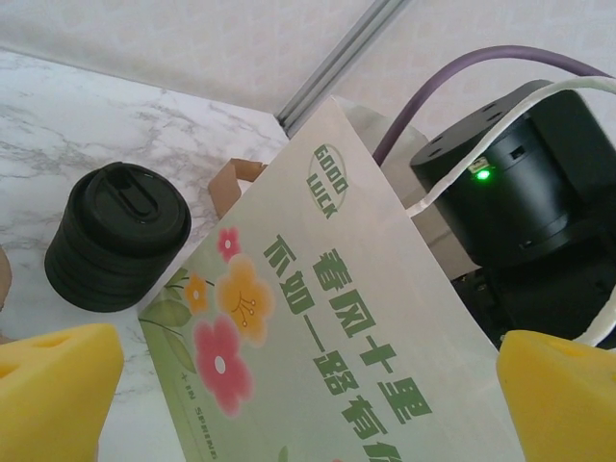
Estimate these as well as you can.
the flowered paper bag at x=318, y=327 z distance from camera:
20cm
the spot at x=45, y=112 z distance from camera:
40cm
the spot at x=82, y=377 z distance from camera:
8cm
